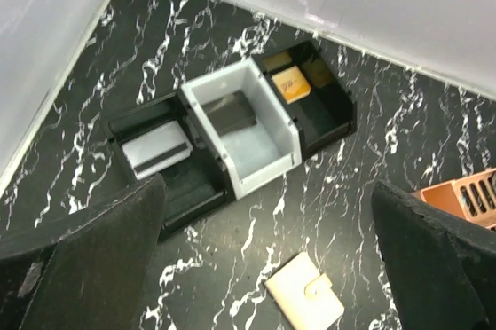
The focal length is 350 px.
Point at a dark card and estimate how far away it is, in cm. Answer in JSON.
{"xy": [228, 113], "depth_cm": 58.7}
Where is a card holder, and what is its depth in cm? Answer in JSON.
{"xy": [305, 296], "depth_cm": 50.1}
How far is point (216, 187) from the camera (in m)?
0.535
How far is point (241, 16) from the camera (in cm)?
66.8
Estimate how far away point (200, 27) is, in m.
0.638
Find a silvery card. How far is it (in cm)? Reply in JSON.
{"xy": [156, 150], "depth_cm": 53.6}
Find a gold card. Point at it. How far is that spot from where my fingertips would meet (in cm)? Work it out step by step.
Where the fingertips would meet: at (267, 186), depth ~ 14.9 cm
Gold card: at (291, 83), depth ~ 63.6 cm
Forward = object depth - fingertip depth = 63.6 - 14.9 = 48.7 cm
Right of the fingertips ~ 3.8 cm
Down from the fingertips ~ -12.4 cm
Total distance = sqrt(forward**2 + right**2 + down**2) = sqrt(48.7**2 + 3.8**2 + (-12.4)**2) = 50.4 cm
